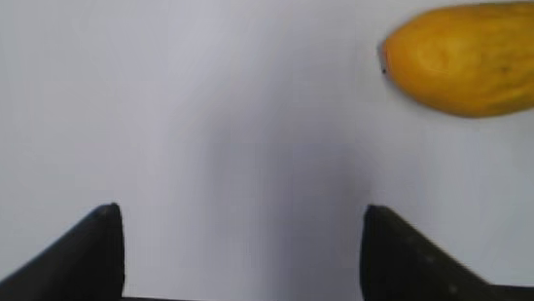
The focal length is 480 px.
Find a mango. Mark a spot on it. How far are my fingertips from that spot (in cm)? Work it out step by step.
Where the fingertips would meet: pixel (239, 238), depth ≈ 12.0 cm
Mango: pixel (469, 57), depth ≈ 23.4 cm
Forward = object depth - fingertip depth = 23.4 - 12.0 = 11.4 cm
Right of the fingertips ≈ 11.4 cm
Down from the fingertips ≈ -5.8 cm
Straight-line distance = sqrt(forward^2 + right^2 + down^2) = sqrt(11.4^2 + 11.4^2 + (-5.8)^2) = 17.1 cm
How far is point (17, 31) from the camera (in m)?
0.276
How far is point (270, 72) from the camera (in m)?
0.281
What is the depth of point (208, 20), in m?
0.278
